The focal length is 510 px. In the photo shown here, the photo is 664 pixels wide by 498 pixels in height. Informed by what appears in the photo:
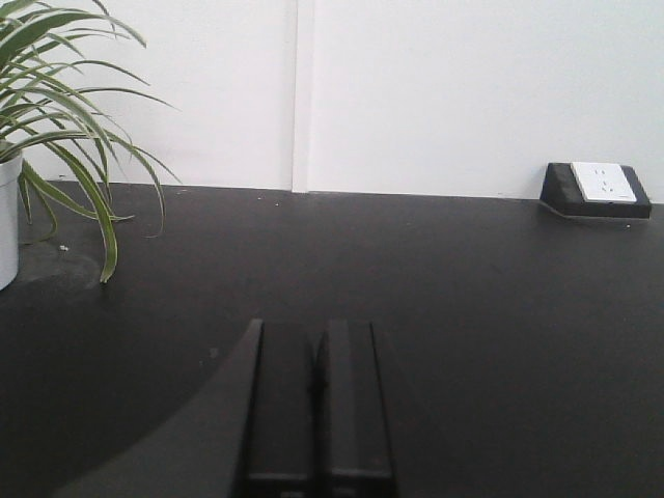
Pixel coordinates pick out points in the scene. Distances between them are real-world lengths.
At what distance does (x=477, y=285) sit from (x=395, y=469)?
0.537m

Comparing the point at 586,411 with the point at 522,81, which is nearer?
the point at 586,411

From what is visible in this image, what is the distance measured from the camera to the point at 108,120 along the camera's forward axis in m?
0.833

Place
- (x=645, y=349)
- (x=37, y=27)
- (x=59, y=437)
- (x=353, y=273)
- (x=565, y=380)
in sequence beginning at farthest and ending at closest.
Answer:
(x=353, y=273)
(x=645, y=349)
(x=565, y=380)
(x=37, y=27)
(x=59, y=437)

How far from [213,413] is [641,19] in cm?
97.8

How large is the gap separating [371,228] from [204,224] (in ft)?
0.777

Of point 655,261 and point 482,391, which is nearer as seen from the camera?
point 482,391

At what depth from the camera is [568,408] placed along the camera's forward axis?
389 millimetres

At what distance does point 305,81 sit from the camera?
829mm

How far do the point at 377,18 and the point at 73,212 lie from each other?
1.772ft

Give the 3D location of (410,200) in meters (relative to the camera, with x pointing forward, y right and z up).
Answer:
(0.874, 0.154, 0.040)

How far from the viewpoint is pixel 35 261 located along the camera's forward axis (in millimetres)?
579

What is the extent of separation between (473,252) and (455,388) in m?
0.297

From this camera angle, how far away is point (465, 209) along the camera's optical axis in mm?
846

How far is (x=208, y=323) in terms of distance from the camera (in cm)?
47.6

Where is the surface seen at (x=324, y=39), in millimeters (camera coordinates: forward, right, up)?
(811, 6, 292)

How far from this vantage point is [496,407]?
1.263 feet

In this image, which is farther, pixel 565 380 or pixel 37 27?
pixel 565 380

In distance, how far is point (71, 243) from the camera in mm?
633

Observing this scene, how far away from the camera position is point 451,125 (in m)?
0.868

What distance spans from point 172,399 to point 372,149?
599 millimetres

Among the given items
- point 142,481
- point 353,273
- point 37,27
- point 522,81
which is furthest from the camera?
point 522,81

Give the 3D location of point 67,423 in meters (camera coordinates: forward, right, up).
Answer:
(0.346, -0.170, -0.135)
